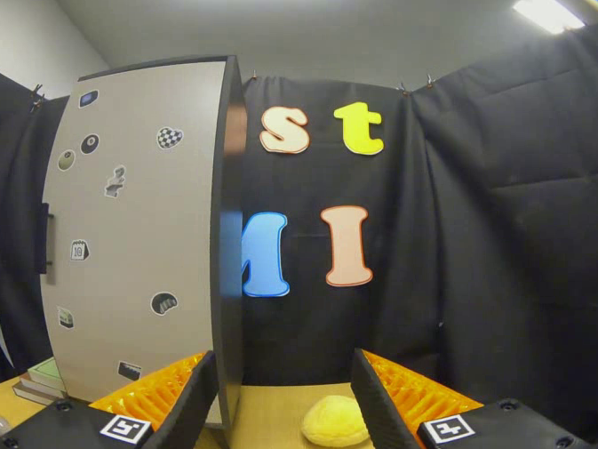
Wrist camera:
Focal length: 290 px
| camera depth of pixel [379, 192] | 42.6 inches. |
| range to pixel [302, 178] | 41.7 inches. |
| distance camera to pixel [186, 148] | 18.9 inches. |
| pixel [163, 106] depth | 19.2 inches. |
| pixel [251, 231] range from camera | 38.2 inches. |
| est. distance pixel [302, 178] to pixel [251, 231] | 11.9 inches. |
